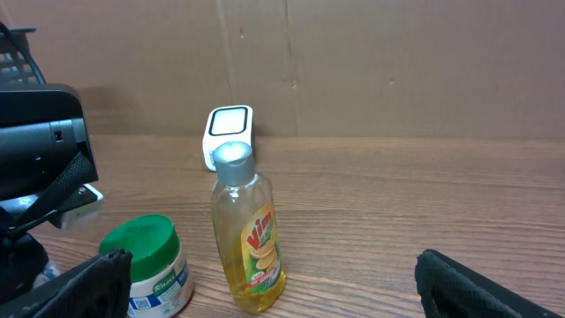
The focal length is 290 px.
To be level with the bottle at <248, 239>, the gripper must still advance 11.1 cm.
The gripper's remaining advance to be level with the jar is 12.9 cm.
The side-to-side move that centers the gripper on the bottle at <248, 239> is 2.6 cm to the left.
Measured left/right from the fingertips, the jar sits 12.0 cm to the left.
